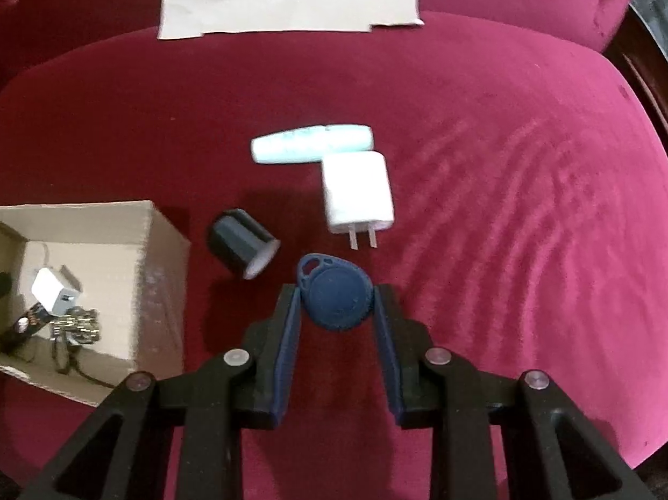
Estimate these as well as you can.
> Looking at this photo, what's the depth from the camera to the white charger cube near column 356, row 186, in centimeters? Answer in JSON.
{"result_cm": 22.1}
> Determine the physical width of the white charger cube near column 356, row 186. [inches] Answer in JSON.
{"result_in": 1.7}
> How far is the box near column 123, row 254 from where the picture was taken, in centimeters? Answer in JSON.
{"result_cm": 21.3}
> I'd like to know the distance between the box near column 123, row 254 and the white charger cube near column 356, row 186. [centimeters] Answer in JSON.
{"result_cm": 18.3}
